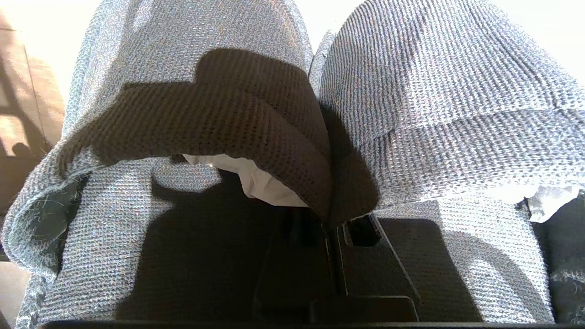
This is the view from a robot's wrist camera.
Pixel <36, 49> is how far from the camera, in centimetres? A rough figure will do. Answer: ~42 cm
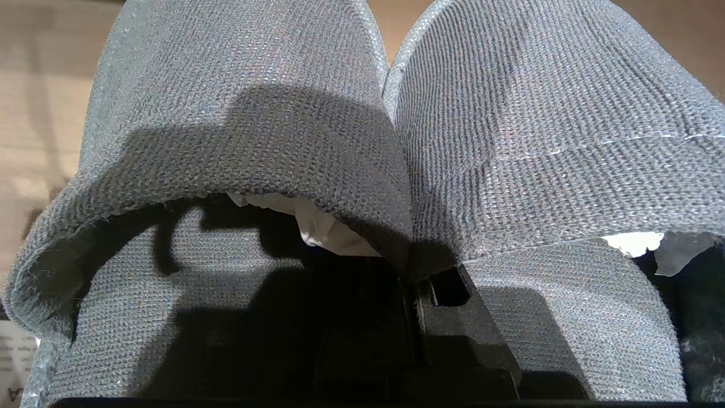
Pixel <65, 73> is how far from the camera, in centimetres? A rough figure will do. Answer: ~57 cm
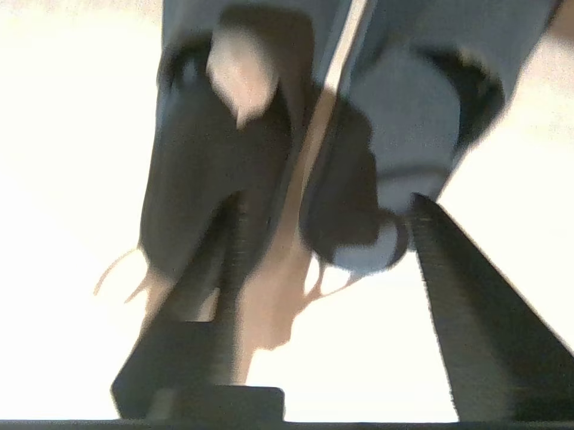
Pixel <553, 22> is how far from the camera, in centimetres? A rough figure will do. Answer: ~23 cm
